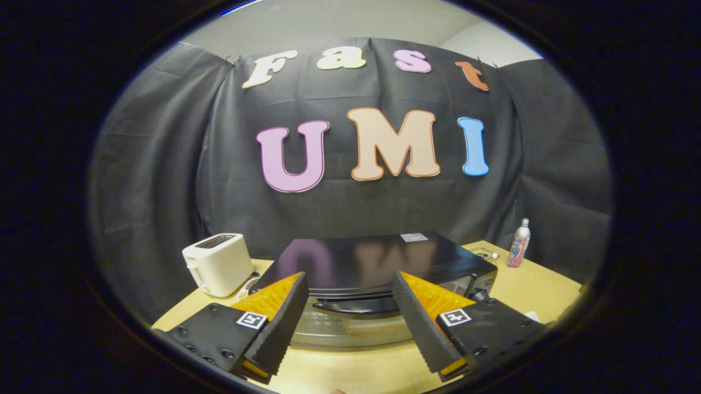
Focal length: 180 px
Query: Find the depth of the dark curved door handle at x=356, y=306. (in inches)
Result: 6.2
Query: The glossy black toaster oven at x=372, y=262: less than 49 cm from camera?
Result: Yes
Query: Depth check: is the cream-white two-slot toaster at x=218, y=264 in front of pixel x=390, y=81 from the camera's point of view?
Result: Yes
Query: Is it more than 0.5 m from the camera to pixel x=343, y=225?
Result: Yes
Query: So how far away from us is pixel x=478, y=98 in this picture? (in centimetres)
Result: 61.2
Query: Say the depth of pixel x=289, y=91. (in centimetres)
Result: 58.5
